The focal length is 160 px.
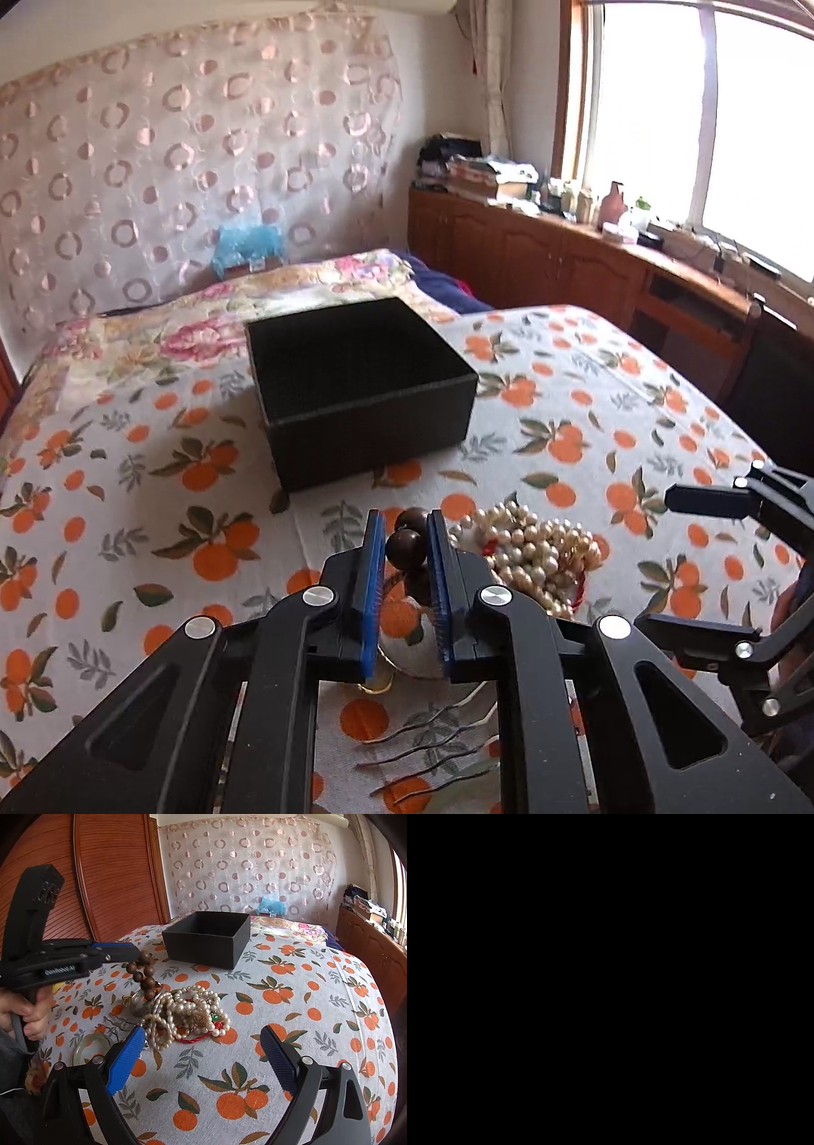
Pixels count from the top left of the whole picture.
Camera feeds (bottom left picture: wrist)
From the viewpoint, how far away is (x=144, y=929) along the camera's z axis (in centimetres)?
46.4

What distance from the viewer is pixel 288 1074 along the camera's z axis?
0.064m

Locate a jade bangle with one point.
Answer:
(88, 1047)

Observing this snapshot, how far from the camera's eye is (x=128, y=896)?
0.920 meters

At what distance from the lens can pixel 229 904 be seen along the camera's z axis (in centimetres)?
188.8

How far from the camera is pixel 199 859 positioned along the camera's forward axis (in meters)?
1.581

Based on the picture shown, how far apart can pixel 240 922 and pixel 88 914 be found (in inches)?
34.62

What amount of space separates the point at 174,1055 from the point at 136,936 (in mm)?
393

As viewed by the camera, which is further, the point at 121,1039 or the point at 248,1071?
the point at 121,1039

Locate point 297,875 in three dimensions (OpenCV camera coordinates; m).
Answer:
(1.156, -1.341, 1.277)

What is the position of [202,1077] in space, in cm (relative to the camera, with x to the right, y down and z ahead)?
(0.0, 8.5, 12.7)

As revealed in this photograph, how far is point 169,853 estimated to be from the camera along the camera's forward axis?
1.601 m

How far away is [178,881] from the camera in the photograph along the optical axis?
1.877 metres

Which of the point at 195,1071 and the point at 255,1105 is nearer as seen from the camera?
the point at 255,1105

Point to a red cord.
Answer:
(190, 1041)

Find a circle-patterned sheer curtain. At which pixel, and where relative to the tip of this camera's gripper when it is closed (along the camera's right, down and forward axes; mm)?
(254, 865), offset (641, -1521, 1300)

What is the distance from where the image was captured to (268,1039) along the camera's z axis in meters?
0.097

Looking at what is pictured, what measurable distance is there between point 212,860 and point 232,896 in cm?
58.0

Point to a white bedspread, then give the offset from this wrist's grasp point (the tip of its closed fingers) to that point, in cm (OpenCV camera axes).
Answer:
[293,1017], offset (10.6, 0.1, 3.2)

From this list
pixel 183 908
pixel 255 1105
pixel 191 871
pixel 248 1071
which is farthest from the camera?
pixel 183 908

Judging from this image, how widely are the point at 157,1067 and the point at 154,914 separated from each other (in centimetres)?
136.9
